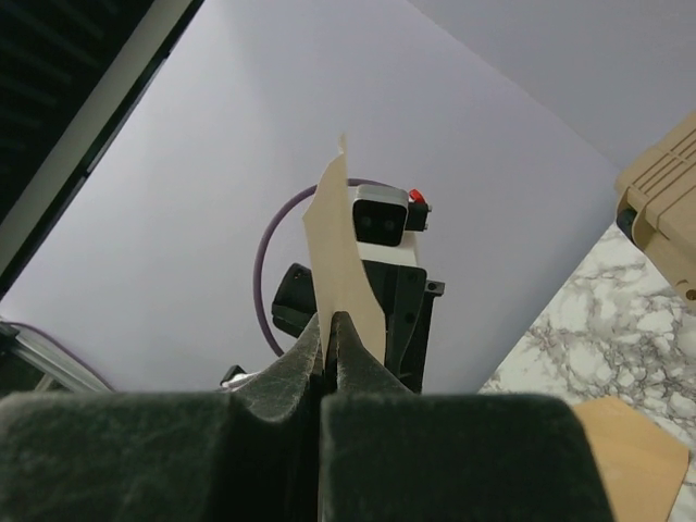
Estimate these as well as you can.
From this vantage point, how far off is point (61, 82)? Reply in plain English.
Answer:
Relative to the camera, point (61, 82) sits at a depth of 2352 millimetres.
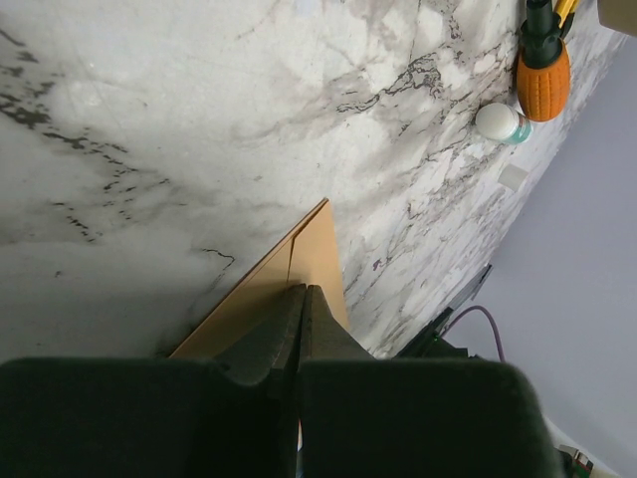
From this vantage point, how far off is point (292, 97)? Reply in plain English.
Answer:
Relative to the camera, point (292, 97) sits at a depth of 92 millimetres.
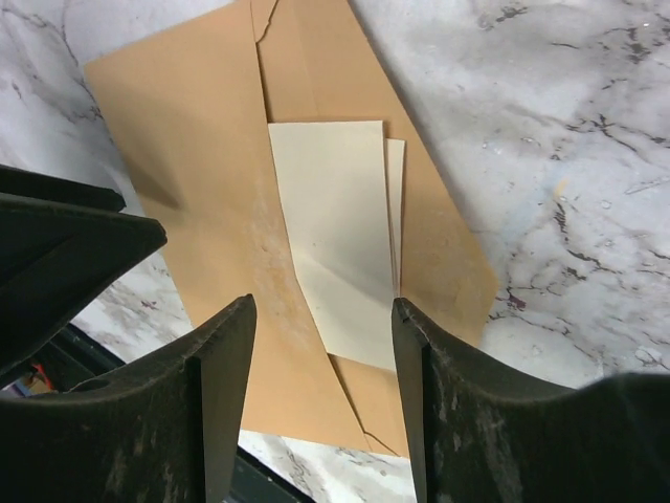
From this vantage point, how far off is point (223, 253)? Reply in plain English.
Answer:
Relative to the camera, point (223, 253) sits at a depth of 203 millimetres.
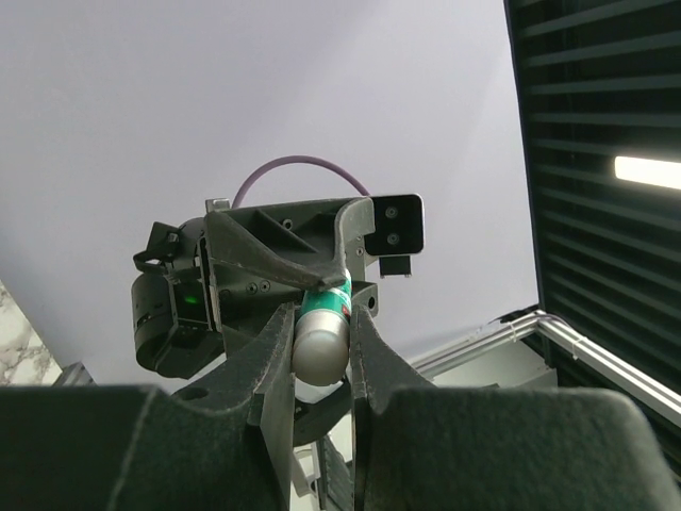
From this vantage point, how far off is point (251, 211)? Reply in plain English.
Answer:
Relative to the camera, point (251, 211) sits at a depth of 203 millimetres.
